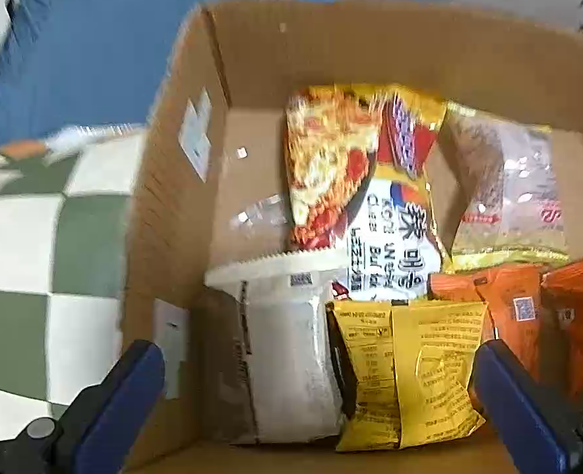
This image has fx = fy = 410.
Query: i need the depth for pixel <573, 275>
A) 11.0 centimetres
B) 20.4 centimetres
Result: B
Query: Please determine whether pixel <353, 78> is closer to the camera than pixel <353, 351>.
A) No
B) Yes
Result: A
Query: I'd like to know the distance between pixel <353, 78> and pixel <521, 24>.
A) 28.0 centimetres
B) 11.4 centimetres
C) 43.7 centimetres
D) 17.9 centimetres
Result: B
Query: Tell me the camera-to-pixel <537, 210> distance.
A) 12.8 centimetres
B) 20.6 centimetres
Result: B
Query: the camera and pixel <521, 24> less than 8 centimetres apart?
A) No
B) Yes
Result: A
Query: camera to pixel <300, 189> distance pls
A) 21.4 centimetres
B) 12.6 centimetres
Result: A
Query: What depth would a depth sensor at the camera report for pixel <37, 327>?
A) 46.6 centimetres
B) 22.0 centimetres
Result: B
